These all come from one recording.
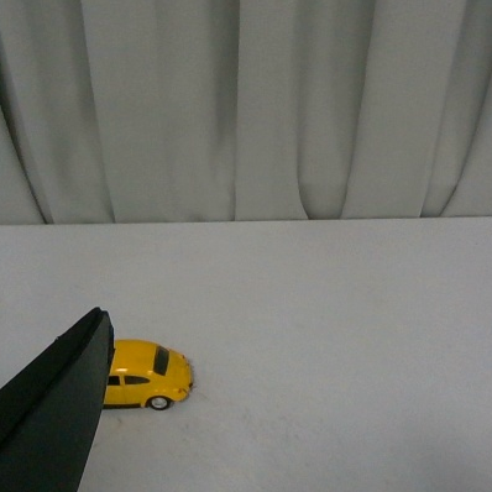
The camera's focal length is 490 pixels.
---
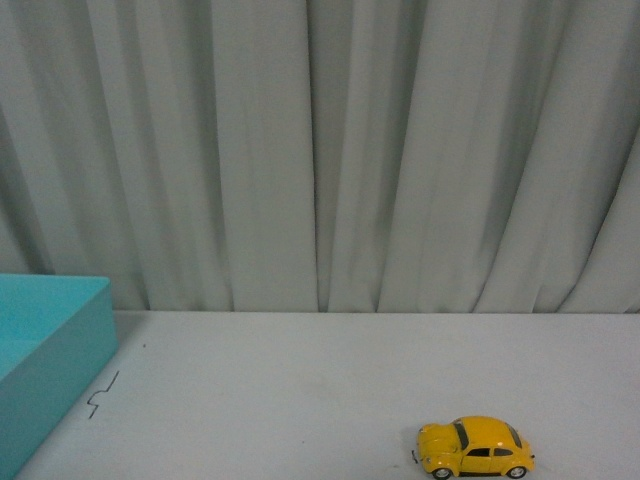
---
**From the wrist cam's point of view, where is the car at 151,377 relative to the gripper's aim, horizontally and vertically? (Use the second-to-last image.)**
left by 80 millimetres and down by 221 millimetres

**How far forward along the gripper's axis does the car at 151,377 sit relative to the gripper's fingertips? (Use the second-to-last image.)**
about 170 millimetres

